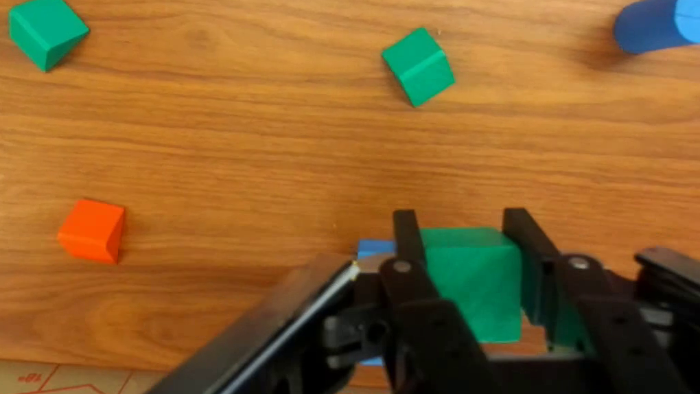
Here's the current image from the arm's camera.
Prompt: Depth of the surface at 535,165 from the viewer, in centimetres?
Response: 31.3

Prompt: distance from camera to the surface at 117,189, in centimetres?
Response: 33.5

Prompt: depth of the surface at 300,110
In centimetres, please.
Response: 31.6

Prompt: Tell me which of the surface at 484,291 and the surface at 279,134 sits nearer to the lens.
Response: surface at 484,291

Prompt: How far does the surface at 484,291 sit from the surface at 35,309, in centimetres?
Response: 32.9

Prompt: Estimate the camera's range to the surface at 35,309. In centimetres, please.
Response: 35.7

